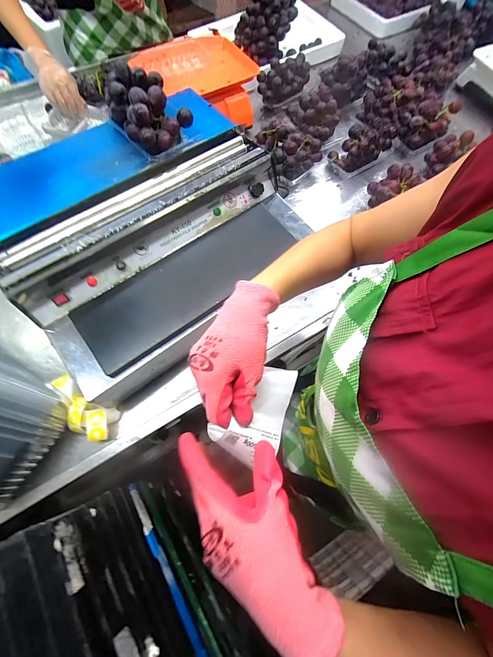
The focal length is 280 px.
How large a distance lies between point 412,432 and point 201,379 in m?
0.16

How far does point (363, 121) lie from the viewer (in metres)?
0.77

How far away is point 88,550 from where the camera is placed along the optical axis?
1.064ft

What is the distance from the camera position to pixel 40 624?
0.23 meters

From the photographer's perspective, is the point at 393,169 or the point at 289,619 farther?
the point at 393,169

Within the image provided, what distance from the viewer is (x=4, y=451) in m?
0.37

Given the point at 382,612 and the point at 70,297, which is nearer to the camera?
the point at 382,612

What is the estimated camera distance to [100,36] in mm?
842

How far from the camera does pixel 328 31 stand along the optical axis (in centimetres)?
85.6

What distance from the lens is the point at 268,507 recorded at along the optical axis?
22.0cm

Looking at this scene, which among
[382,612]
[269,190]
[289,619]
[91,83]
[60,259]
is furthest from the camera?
[91,83]

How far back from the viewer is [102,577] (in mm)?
325

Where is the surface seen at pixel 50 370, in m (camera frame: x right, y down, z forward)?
(-0.364, 0.079, 0.528)

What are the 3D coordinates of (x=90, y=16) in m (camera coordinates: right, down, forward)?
(-0.431, -0.862, 0.785)

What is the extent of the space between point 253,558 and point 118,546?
0.29 metres

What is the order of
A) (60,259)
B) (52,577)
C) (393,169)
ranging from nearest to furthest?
(52,577)
(60,259)
(393,169)

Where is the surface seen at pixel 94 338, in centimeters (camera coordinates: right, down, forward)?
(-22.8, 1.5, 42.8)

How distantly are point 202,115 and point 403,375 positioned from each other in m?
0.56

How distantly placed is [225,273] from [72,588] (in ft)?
1.39

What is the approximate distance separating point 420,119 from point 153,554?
43.11 inches

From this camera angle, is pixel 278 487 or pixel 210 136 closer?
pixel 278 487

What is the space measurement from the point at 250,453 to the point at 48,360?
17.98 inches

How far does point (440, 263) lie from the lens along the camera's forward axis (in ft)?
0.63
